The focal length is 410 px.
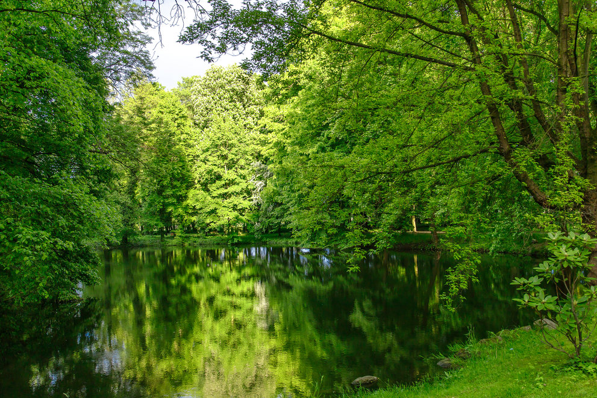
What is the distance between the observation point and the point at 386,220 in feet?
30.6

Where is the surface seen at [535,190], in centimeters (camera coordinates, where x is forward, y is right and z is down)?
(832, 469, -16)

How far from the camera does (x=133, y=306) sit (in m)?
15.4

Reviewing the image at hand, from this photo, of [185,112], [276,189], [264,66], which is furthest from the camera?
[185,112]

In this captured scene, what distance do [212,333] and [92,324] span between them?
438 centimetres

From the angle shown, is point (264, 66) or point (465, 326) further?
point (465, 326)

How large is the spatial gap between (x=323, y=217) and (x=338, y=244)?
1561 cm

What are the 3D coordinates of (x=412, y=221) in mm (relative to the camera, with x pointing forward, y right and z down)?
(28475, 7781, 1544)

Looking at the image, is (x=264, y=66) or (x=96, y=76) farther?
(x=96, y=76)

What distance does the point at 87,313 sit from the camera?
1467 centimetres

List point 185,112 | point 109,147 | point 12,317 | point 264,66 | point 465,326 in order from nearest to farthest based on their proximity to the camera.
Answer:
point 264,66
point 465,326
point 12,317
point 109,147
point 185,112

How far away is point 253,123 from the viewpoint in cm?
3869

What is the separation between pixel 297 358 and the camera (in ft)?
31.1

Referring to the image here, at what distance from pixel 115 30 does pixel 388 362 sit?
343 inches

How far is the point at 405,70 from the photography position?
11829 mm

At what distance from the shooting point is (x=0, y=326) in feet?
40.4

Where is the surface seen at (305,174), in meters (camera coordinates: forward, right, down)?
(9.69, 0.16, -0.56)

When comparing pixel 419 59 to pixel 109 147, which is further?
pixel 109 147

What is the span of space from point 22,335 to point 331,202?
9943 millimetres

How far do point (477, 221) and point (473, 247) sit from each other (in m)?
0.84

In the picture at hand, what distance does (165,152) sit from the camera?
2168cm

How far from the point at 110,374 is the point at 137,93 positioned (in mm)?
40160

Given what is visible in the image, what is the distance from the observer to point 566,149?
7348mm
